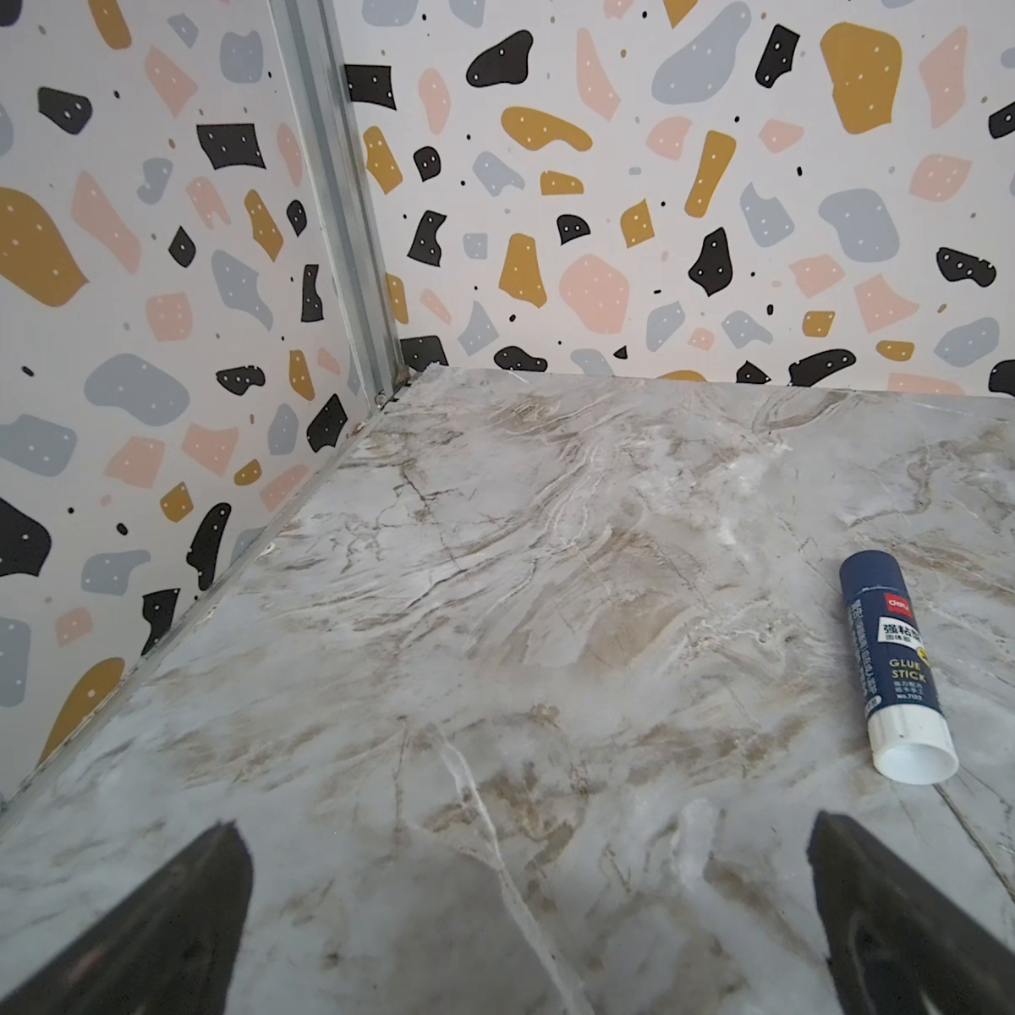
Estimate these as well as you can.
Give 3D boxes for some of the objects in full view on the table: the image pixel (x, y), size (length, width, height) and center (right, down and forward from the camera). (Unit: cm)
blue glue stick: [910, 739]; [9.1, 2.7, 2.5]; [15.4, 5.9, 22.4] cm

